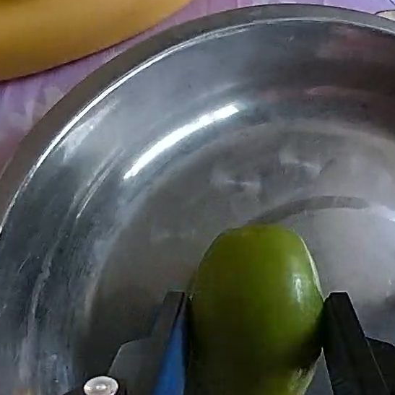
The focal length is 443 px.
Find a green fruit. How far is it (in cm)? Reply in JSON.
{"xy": [259, 318], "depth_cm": 10.5}
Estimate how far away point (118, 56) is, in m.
0.123
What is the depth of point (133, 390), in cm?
8.0
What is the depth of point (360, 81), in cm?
16.2
